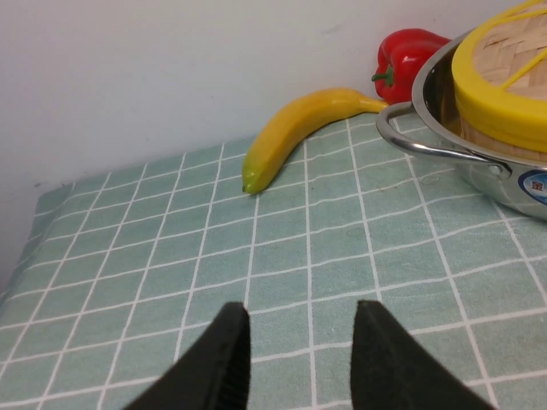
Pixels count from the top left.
Operator: Give the depth of the surface at (x=450, y=188) relative to the camera.
[1] 16.2 in [2] 7.5 in
Robot: [1]
Operator: camera distance: the pot at pixel (x=493, y=188) less than the surface at (x=183, y=169)?
[1] Yes [2] No
Robot: [1]
Operator: Please report the distance between the lens and the cloth at pixel (x=151, y=257).
[1] 7.3 in [2] 18.3 in [3] 11.5 in
Robot: [2]
Operator: Camera-to-surface at (x=311, y=200) range?
[1] 9.3 in [2] 18.1 in
Robot: [2]
Operator: Relative to the camera, is the surface at (x=510, y=114) nearer than the surface at (x=190, y=205)?
[1] Yes [2] No
Robot: [1]
Operator: distance camera the surface at (x=544, y=260)
[1] 2.8 in [2] 26.7 in [3] 12.7 in [4] 6.0 in
Robot: [3]
